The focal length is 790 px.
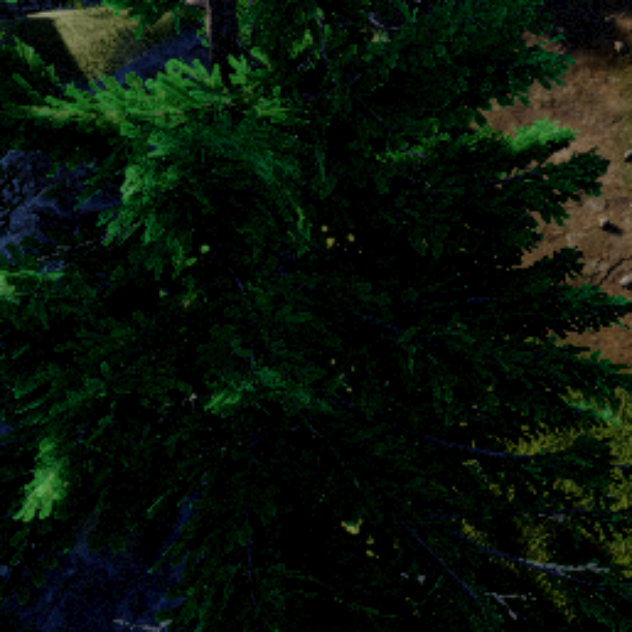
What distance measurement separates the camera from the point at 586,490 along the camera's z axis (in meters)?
5.79

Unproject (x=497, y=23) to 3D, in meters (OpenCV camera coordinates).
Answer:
(0.77, -1.24, 3.10)

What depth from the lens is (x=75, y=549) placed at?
12536 millimetres

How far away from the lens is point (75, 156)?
5462 mm

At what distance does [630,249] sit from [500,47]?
8.70 meters

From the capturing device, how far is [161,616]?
5888 millimetres

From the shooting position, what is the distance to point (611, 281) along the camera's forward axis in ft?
34.7

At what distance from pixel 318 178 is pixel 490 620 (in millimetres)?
2296

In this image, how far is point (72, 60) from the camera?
47.2 ft

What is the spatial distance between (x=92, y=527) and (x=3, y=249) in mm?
13492

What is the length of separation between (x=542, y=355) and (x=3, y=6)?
23154 mm

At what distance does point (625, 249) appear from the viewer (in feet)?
36.4

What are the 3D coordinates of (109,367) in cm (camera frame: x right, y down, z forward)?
(-83, 18, 360)

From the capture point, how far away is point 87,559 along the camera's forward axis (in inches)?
476

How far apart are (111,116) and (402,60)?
217cm

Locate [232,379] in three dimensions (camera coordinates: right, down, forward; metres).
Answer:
(-0.30, 0.22, 3.24)

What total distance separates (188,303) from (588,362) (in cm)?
219

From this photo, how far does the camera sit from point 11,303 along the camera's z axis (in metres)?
3.52
